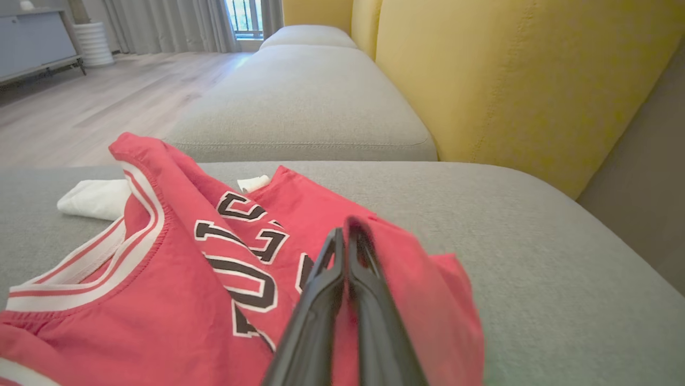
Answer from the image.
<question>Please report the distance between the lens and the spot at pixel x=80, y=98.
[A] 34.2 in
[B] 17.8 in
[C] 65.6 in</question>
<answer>C</answer>
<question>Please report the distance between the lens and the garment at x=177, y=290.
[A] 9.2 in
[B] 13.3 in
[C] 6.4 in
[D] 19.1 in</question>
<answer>C</answer>
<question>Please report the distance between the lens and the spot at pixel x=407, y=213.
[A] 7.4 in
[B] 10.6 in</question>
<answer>B</answer>
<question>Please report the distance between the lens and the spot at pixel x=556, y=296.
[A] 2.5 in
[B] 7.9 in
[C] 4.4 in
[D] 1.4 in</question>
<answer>B</answer>
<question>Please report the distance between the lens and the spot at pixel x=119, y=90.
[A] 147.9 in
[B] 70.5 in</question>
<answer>B</answer>
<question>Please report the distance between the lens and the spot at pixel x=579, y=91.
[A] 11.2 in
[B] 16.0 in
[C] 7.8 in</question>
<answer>B</answer>
